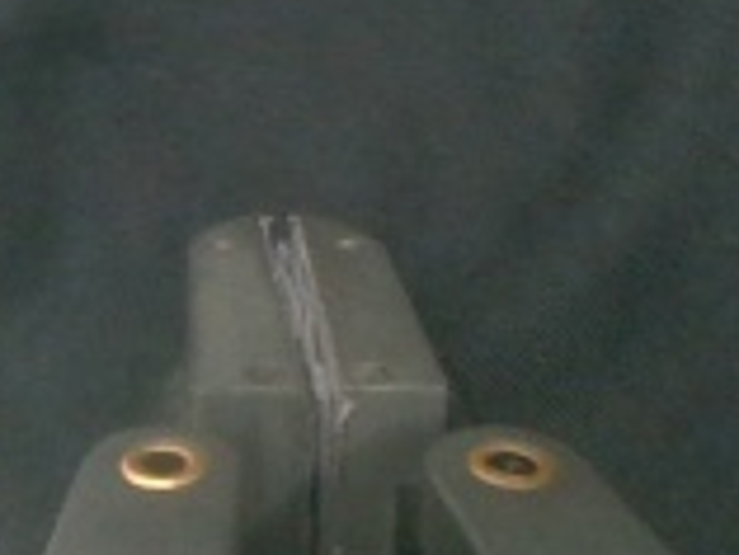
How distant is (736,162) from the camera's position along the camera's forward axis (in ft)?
0.575

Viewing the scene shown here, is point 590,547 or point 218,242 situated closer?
point 590,547

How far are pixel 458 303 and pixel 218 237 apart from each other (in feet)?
0.123

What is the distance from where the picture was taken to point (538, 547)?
2.81 inches

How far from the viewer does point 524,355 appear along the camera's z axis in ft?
0.510

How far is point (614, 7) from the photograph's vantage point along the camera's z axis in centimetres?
17.8

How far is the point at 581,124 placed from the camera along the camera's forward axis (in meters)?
0.172

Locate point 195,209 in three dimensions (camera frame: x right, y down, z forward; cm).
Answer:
(-2.8, -1.1, 16.1)

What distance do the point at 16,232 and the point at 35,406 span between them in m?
0.028

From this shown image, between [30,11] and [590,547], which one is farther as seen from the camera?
[30,11]

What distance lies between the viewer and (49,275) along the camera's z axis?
0.155 meters

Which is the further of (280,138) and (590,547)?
(280,138)

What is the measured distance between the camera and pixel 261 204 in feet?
0.546

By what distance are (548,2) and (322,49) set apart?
3.8 cm

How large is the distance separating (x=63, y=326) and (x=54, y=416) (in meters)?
0.015

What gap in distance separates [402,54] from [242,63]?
26mm

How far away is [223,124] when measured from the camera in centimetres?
16.5

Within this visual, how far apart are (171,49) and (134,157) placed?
0.020 m

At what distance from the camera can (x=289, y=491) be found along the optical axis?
0.304ft

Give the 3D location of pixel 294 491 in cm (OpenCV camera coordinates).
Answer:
(-0.7, 1.9, 9.3)

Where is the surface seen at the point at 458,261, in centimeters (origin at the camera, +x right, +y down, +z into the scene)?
(1.3, -0.3, 16.2)
